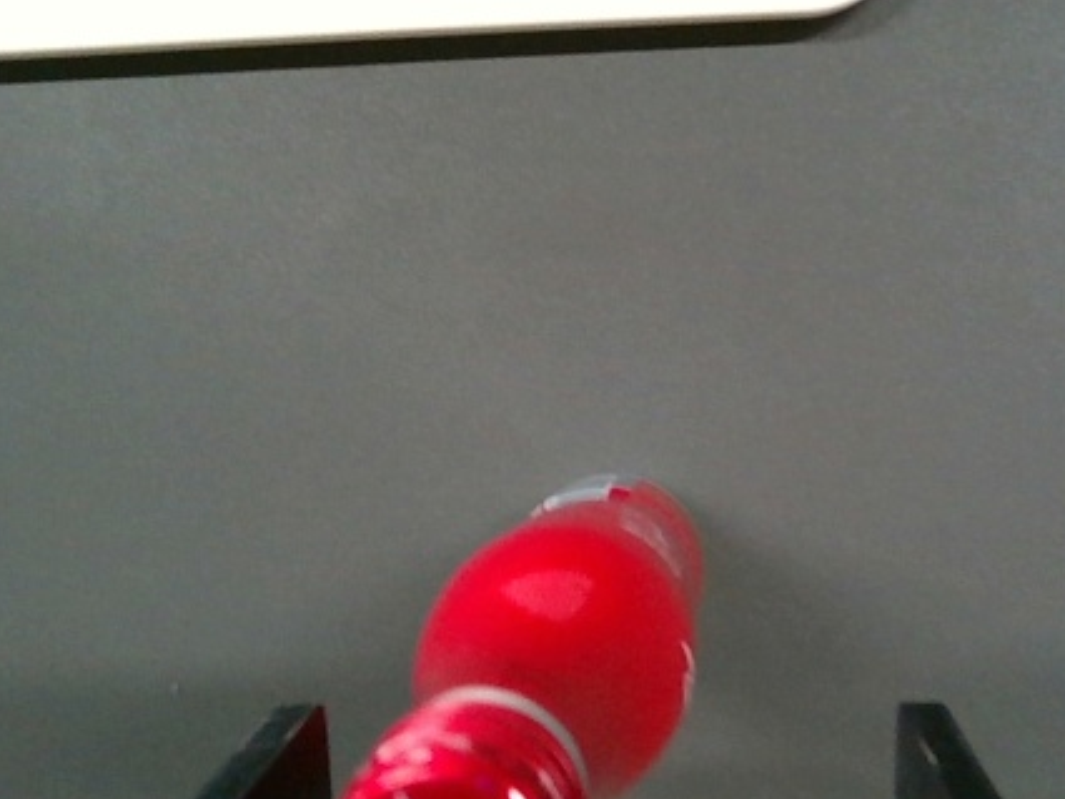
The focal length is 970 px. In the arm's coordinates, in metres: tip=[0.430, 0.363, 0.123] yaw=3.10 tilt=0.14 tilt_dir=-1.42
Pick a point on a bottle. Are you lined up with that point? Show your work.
Bottle: pixel (555, 675)
Going straight down, the gripper lands at: (603, 720)
Gap right in the image ≈ -0.005 m
Gap up in the image ≈ 0.010 m
Image right, in the arm's axes = (cos(yaw), sin(yaw)) = (cos(3.10), sin(3.10)) = (-0.999, 0.042)
Image up, in the arm's axes = (-sin(yaw), cos(yaw)) = (-0.042, -0.999)
Move = gap right · image right + gap up · image up = -0.005 · (-0.999, 0.042) + 0.010 · (-0.042, -0.999) = (0.005, -0.010) m
Goal = tip + move = (0.430, 0.363) + (0.005, -0.010) = (0.435, 0.353) m
Distance to move = √(0.005² + (-0.010)²) = 0.011 m
Lined up (within 0.02 m)? 0.011 < 0.02, so yes
